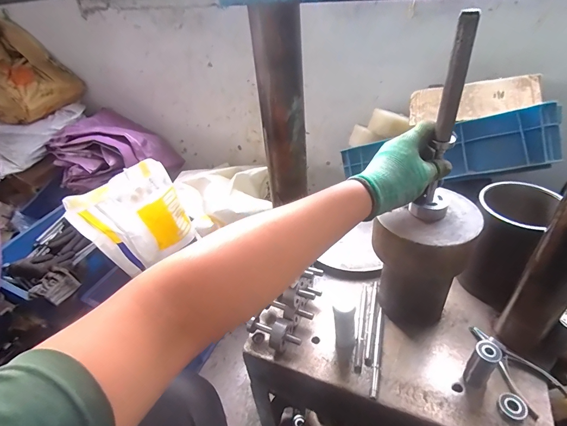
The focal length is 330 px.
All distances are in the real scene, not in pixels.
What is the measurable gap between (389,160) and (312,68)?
0.654m

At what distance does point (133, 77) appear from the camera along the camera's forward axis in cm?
124.9

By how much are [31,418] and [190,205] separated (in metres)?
0.914

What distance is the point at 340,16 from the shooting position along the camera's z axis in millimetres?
859

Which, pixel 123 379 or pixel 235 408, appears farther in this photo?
pixel 235 408

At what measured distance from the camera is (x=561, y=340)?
0.499 m

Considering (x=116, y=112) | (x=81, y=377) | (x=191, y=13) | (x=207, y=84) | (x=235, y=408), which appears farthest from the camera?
(x=116, y=112)

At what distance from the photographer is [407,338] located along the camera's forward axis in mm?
565

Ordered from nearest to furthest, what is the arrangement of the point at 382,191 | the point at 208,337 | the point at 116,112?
the point at 208,337 < the point at 382,191 < the point at 116,112

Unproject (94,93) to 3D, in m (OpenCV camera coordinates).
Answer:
(-0.778, -0.492, 1.356)

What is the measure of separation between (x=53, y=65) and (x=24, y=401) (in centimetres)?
147.3

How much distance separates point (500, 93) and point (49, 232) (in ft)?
4.199

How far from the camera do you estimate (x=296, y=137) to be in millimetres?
480

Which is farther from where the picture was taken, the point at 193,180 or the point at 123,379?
the point at 193,180

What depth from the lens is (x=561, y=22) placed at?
28.07 inches

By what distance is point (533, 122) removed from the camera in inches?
24.20

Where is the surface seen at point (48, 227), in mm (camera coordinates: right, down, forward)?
(-745, 46, 1043)

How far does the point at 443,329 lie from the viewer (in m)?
0.570

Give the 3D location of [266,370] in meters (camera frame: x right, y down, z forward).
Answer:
(-0.032, 0.291, 0.608)

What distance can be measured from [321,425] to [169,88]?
118.0cm

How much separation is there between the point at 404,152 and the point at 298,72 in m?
0.174

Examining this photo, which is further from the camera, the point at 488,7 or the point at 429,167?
the point at 488,7

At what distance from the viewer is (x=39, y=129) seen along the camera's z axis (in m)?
1.243
